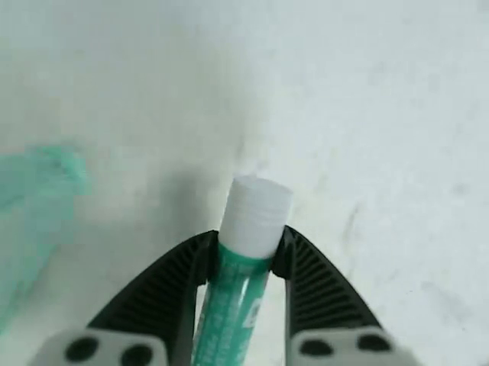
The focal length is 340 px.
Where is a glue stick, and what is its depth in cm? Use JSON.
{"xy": [257, 206], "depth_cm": 12.0}
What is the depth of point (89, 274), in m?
0.170
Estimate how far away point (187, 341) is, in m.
0.091
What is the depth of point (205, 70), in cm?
14.1
